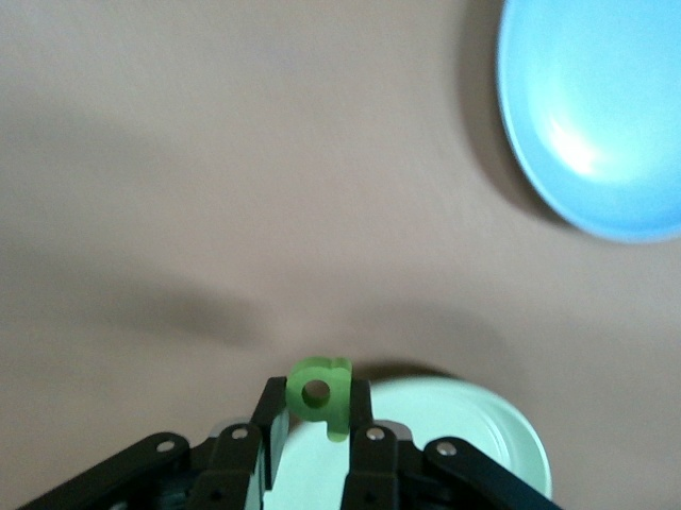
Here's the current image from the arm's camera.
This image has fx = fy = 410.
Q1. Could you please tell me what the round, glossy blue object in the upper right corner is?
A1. It looks like a shallow blue plate or dish.

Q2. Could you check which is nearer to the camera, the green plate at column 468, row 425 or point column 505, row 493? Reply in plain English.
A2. I'd say point column 505, row 493.

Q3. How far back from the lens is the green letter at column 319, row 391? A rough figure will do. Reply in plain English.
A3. Roughly 158 millimeters.

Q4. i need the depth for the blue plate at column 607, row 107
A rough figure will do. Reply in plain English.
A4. The blue plate at column 607, row 107 sits about 235 millimeters away.

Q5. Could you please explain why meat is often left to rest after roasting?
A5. Resting helps the meat keep more of its juices when it is cut.

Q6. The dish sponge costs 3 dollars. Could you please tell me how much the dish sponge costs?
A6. The dish sponge costs 3 dollars.

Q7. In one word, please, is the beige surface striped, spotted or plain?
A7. Plain

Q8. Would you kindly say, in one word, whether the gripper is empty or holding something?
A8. Holding

